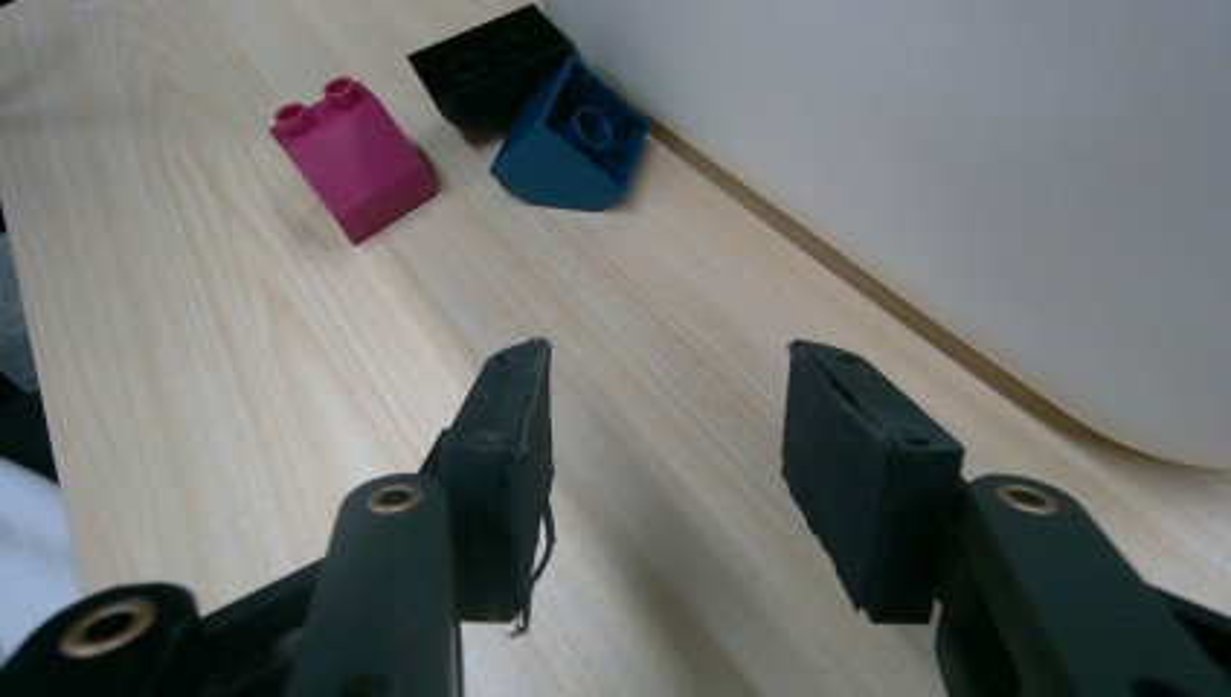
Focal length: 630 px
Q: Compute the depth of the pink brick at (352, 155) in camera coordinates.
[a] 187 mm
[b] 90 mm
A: a
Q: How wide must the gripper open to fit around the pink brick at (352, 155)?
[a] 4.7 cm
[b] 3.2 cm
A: b
